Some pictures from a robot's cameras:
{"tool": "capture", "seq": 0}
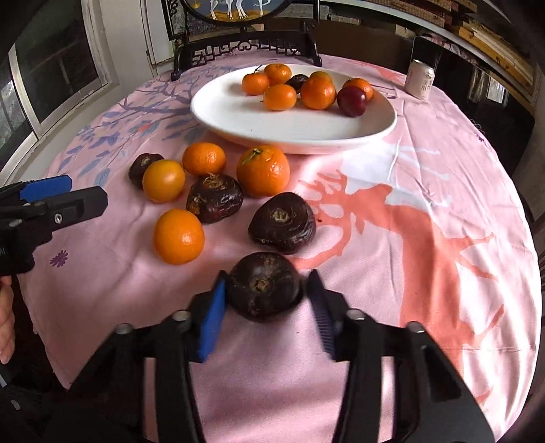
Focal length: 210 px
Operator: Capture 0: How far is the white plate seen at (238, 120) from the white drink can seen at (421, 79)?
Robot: Approx. 16.4 inches
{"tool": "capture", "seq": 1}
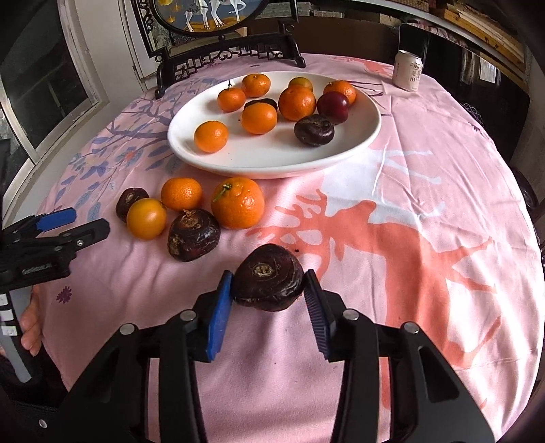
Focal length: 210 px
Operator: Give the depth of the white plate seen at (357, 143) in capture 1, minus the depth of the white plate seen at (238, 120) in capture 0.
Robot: -2.3 inches
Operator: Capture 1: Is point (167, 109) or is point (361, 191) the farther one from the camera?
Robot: Point (167, 109)
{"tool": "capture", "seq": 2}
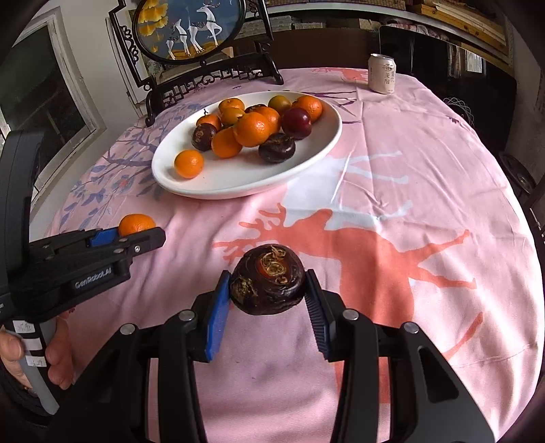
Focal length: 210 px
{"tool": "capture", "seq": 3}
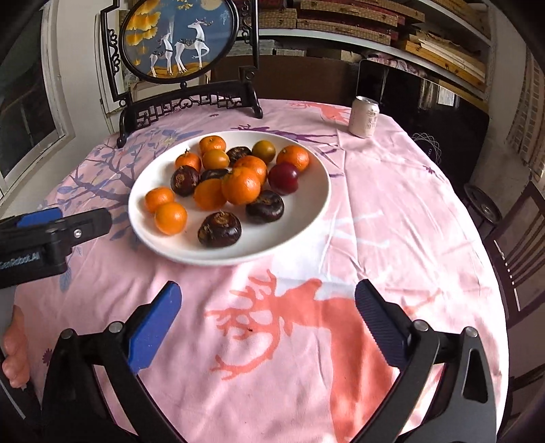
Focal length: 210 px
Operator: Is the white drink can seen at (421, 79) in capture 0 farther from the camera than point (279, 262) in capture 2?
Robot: Yes
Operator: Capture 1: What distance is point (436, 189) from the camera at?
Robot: Approx. 6.3 inches
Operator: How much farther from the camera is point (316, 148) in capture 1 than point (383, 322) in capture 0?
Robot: 3.8 inches
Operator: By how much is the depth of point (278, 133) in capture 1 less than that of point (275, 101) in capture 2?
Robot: 2.2 inches
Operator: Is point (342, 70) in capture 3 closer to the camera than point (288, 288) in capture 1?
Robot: No
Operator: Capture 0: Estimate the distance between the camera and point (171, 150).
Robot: Approx. 8.1 inches
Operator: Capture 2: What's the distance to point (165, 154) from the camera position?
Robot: Approx. 10.3 inches
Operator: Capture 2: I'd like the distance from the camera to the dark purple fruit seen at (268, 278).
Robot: Approx. 4.1 inches
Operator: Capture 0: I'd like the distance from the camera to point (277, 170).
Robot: Approx. 5.7 inches
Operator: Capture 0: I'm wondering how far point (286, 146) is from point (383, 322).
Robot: Approx. 5.6 inches
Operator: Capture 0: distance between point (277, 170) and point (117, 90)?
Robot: Approx. 55.6 inches
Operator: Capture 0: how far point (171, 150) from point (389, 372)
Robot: Approx. 10.8 inches
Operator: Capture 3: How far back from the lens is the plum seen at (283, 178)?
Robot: Approx. 9.5 inches
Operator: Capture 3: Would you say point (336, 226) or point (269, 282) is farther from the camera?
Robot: Point (336, 226)
